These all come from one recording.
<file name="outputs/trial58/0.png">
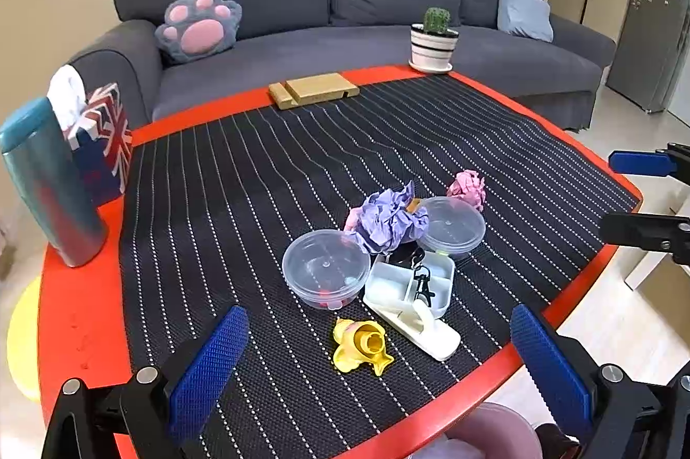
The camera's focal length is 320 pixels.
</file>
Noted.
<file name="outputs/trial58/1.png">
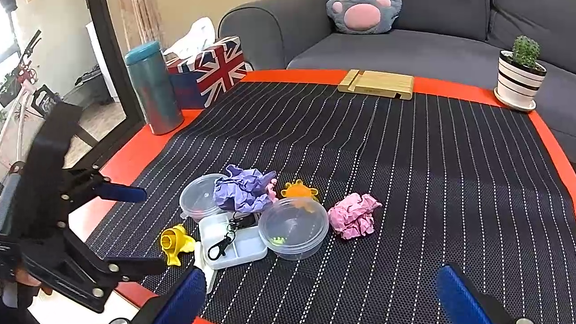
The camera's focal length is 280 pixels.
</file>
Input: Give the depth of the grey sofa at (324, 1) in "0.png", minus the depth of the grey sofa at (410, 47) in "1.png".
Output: 251 mm.
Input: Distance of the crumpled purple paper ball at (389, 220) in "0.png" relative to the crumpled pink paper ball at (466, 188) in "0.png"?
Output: Approximately 105 mm.
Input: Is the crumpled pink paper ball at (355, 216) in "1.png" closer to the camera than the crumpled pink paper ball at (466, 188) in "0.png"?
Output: Yes.
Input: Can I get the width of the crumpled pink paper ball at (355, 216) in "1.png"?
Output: Approximately 39 mm.
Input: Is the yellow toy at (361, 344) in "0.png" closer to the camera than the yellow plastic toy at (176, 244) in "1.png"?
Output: Yes.
